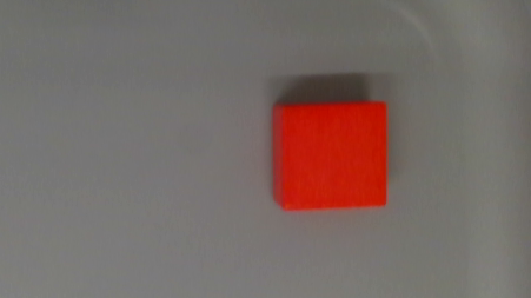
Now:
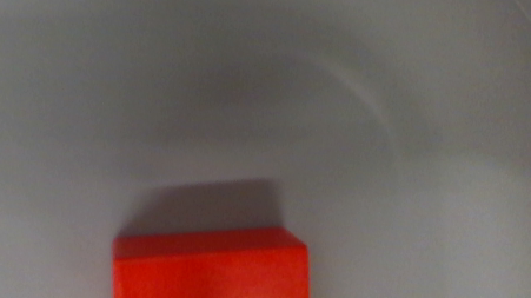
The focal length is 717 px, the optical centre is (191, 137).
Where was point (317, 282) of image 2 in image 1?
[388, 134]
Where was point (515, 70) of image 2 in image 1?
[507, 10]
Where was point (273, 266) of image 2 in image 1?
[367, 115]
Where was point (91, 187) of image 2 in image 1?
[260, 76]
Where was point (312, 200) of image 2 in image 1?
[386, 86]
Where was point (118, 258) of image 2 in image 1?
[282, 109]
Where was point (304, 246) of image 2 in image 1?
[384, 104]
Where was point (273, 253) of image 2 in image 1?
[367, 108]
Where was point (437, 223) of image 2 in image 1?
[460, 101]
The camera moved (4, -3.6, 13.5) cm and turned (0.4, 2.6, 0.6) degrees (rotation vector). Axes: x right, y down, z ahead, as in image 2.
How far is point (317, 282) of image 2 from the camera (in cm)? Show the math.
Match in image 1: (388, 134)
Lens distortion: small
With the camera's turn undone = (388, 134) rotated by (-0.4, -2.6, -0.6) degrees = (353, 137)
Disparity in y = 137 − 282 = -145 px
Pixels from centre = 137 − 137 = 0 px
Depth = (focal length × move down − pixels from centre × move ahead) / disparity = (717 × (-3.6) − 0 × 13.5) / (-145) = (-2581.2 − 0) / (-145) = -2581.2 / (-145) = 17.8 cm
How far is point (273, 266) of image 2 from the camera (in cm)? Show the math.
Match in image 1: (367, 115)
Lens distortion: small
With the camera's turn undone = (367, 115) rotated by (-0.4, -2.6, -0.6) degrees = (333, 119)
Disparity in y = 119 − 266 = -147 px
Pixels from centre = 119 − 137 = -18 px
Depth = (focal length × move down − pixels from centre × move ahead) / disparity = (717 × (-3.6) − (-18) × 13.5) / (-147) = (-2581.2 − (-243)) / (-147) = -2338.2 / (-147) = 15.9 cm
